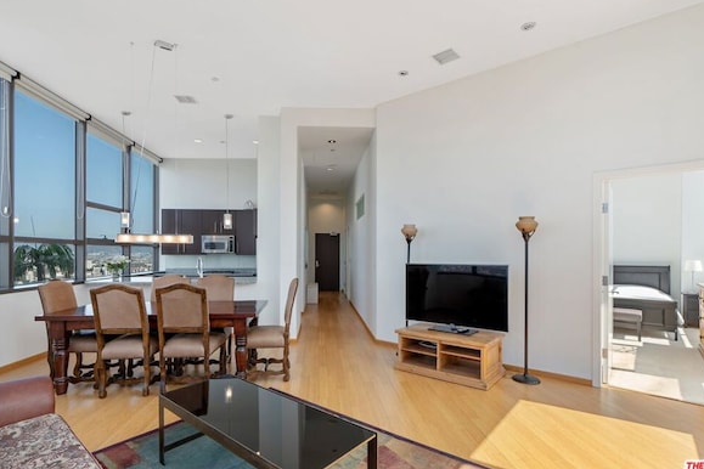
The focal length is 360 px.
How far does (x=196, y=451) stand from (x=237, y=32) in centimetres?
353

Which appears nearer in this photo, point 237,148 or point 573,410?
point 573,410

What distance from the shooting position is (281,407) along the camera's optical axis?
6.84 ft

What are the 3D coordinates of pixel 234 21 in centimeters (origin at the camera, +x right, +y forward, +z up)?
(-107, 327, 193)

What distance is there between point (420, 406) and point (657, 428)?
1.74m

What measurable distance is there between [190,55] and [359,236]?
4.45m

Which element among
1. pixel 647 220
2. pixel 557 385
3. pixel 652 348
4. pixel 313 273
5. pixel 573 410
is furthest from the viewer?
pixel 313 273

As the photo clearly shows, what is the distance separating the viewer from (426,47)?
12.2 ft

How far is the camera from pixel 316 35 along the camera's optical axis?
3.51 metres

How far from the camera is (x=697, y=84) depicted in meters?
3.10

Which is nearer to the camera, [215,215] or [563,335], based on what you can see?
[563,335]

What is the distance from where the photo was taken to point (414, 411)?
116 inches

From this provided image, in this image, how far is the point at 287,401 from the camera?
7.11 feet

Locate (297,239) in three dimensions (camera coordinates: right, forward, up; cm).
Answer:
(-84, 546, -9)

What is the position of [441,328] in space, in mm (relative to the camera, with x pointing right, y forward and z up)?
(1018, 4029, -1073)

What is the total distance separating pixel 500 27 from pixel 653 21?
1348 mm

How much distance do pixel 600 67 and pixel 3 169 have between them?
6.43 m

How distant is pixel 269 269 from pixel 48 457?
4008mm

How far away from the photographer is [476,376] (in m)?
3.56

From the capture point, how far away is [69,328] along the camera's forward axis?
330 centimetres

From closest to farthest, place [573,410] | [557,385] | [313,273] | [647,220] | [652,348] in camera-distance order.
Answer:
1. [573,410]
2. [557,385]
3. [652,348]
4. [647,220]
5. [313,273]

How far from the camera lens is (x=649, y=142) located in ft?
10.8
